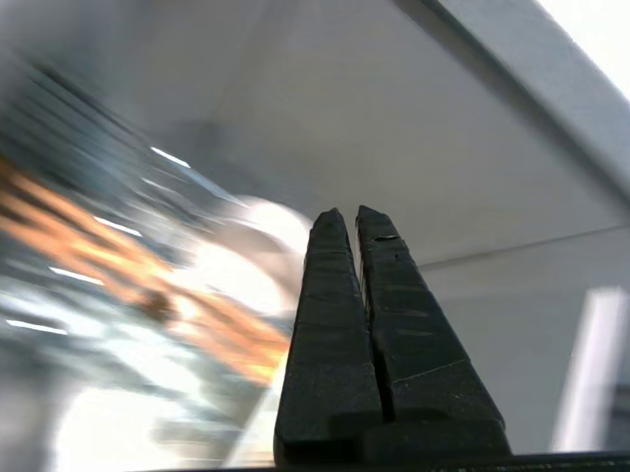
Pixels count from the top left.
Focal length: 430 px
pixel (x=590, y=280) / pixel (x=342, y=88) distance (mm)	311
pixel (x=527, y=264) / pixel (x=354, y=33) distance (mm)	299
pixel (x=499, y=205) / pixel (x=217, y=275) distance (mm)	280
pixel (x=590, y=280) depth from viewpoint (mm)	421
